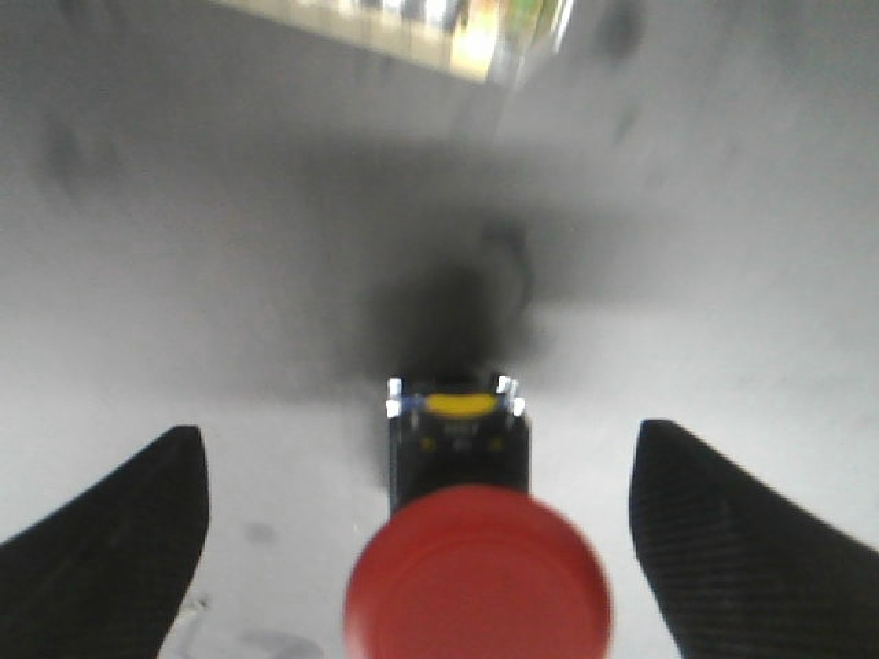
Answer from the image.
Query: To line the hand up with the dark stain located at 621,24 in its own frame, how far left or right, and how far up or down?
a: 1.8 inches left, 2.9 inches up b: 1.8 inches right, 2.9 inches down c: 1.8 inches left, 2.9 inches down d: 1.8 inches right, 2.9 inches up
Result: d: 1.8 inches right, 2.9 inches up
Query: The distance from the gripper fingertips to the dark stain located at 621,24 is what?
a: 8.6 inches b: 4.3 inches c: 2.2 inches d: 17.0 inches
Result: b: 4.3 inches
